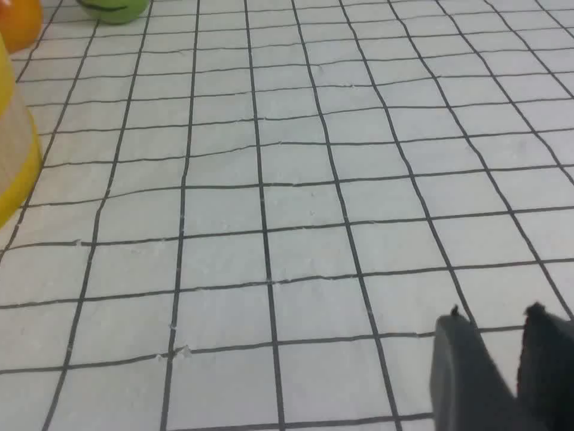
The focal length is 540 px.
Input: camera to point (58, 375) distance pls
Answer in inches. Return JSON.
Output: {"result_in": 10.1}
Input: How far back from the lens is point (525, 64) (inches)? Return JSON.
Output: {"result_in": 18.7}
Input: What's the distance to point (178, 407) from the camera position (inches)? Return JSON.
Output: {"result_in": 9.6}
